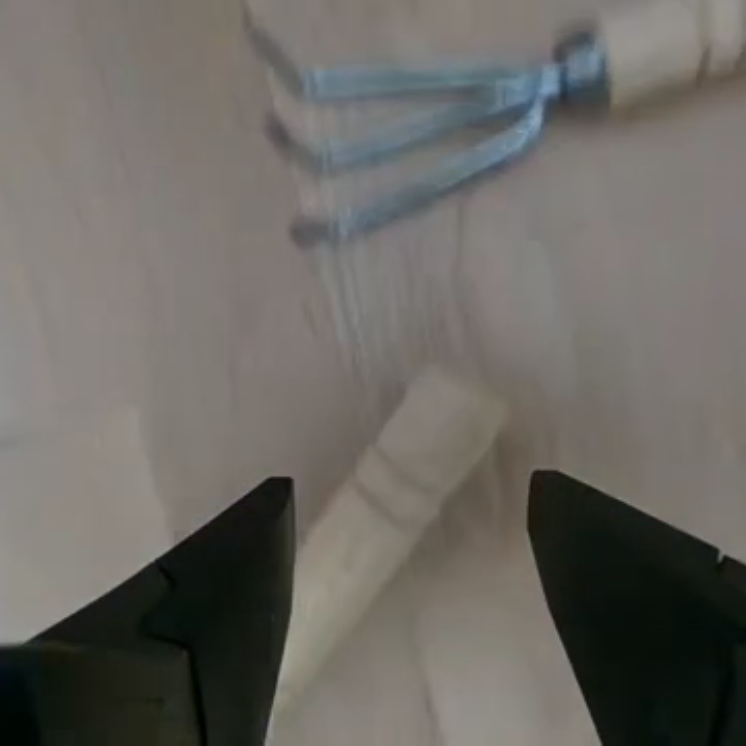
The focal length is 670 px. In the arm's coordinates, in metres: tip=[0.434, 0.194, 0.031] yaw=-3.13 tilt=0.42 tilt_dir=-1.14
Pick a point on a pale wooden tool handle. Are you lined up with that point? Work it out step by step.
Pale wooden tool handle: pixel (382, 517)
Spot straight below the gripper: (421, 477)
Error right in the picture ~ -0.008 m
Error up in the picture ~ -0.009 m
Picture right, in the arm's axes = (cos(yaw), sin(yaw)) = (cos(-3.13), sin(-3.13)) = (-1.000, -0.012)
Picture up, in the arm's axes = (-sin(yaw), cos(yaw)) = (0.012, -1.000)
Move = error right * picture right + error up * picture up = -0.008 * (-1.000, -0.012) + (-0.009) * (0.012, -1.000) = (0.008, 0.009) m
Target = tip + move = (0.434, 0.194) + (0.008, 0.009) = (0.442, 0.203) m
Distance to move = sqrt(0.008**2 + 0.009**2) = 0.012 m
Lined up (within 0.02 m)? 0.012 < 0.02, so yes
